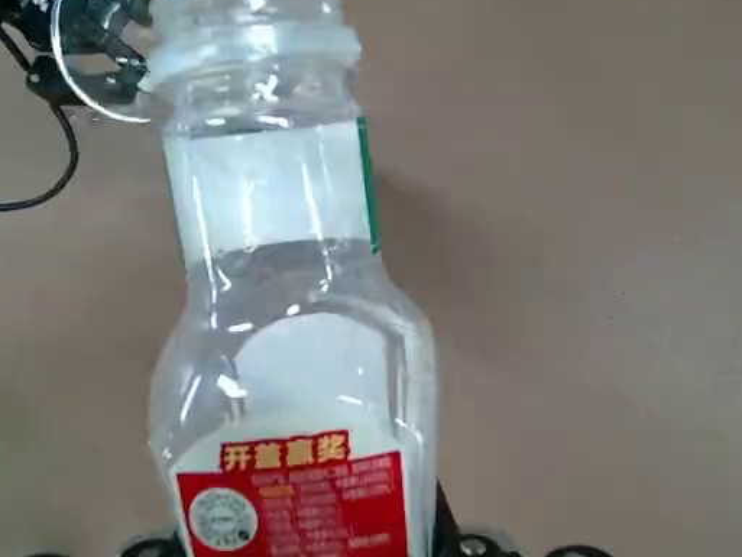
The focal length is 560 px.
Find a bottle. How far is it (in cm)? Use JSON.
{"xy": [292, 410], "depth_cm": 9.9}
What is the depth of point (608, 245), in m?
0.582
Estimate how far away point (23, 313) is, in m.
0.739
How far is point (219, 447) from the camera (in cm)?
9.8
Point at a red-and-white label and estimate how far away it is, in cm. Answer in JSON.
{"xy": [295, 521], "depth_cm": 10.1}
